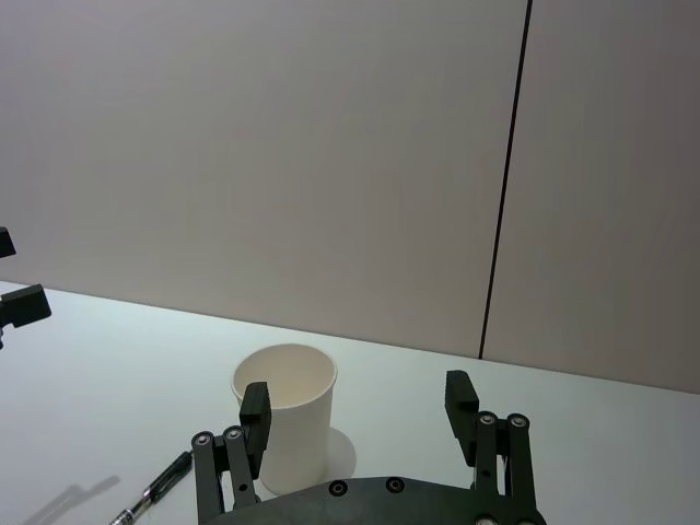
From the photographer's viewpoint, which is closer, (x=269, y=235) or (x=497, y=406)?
(x=497, y=406)

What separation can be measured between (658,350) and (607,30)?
34.2cm

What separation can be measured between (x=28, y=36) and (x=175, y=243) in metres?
0.317

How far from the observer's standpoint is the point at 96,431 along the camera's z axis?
451 mm

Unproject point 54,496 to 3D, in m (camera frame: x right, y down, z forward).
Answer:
(-0.267, 0.212, 0.388)

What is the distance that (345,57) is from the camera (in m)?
0.456

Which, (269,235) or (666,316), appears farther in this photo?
(269,235)

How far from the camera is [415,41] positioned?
0.430 meters

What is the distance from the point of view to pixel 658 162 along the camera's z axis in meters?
0.407

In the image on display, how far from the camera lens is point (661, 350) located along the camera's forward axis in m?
0.477

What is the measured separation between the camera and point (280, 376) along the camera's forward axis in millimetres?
394

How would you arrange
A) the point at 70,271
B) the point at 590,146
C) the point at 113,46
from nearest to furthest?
the point at 590,146
the point at 113,46
the point at 70,271

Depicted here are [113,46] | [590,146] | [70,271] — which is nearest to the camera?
[590,146]

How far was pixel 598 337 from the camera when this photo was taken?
0.493 meters

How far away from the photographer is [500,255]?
1.606 feet

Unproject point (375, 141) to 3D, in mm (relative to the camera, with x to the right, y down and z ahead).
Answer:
(30, -136, 481)

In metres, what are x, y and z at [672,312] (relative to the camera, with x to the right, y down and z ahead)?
(0.347, 0.053, 0.458)

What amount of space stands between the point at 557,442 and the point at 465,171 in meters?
0.293

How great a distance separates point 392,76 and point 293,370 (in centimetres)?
31.5

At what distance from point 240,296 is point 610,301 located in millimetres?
472

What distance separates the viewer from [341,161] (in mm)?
501

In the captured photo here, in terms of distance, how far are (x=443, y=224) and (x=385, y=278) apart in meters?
0.102

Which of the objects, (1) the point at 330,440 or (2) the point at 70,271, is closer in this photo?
(1) the point at 330,440
